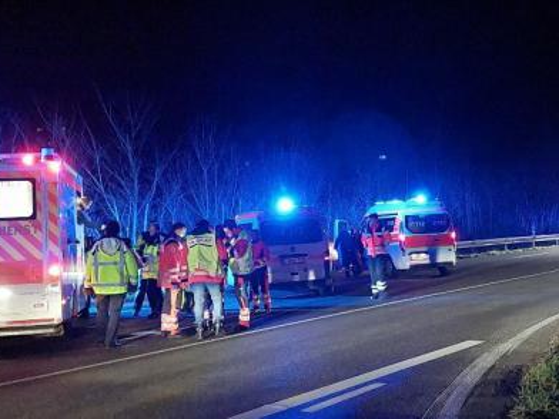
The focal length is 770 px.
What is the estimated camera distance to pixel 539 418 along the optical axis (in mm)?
6201

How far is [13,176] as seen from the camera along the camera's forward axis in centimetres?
1081

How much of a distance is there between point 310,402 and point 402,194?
41.7 m

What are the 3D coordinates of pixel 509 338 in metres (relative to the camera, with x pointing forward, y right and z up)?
(10.48, 3.14, -1.76)

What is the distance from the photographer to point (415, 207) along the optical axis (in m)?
21.7

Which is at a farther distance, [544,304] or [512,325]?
[544,304]

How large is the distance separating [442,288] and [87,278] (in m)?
9.63

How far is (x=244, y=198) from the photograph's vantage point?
34190 millimetres

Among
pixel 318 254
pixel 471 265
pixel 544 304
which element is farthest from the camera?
pixel 471 265

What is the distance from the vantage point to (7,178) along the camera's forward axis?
10811mm

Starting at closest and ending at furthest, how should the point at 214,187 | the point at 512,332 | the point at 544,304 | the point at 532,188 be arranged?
the point at 512,332 < the point at 544,304 < the point at 214,187 < the point at 532,188

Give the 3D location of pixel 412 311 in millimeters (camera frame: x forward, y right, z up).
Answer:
(13810, 2391, -1829)

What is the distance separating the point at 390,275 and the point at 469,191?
1542 inches

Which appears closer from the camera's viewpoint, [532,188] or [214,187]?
[214,187]

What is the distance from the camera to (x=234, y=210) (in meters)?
33.1

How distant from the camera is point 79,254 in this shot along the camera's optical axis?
12.6 metres

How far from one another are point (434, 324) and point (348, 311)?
2570mm

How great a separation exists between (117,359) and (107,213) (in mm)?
18526

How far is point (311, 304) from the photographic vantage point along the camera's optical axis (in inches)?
640

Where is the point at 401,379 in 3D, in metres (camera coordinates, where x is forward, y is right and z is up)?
(8.01, 1.27, -1.77)

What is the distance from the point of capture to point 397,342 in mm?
10342

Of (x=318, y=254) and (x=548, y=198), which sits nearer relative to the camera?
(x=318, y=254)

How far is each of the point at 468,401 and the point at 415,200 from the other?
1588 cm
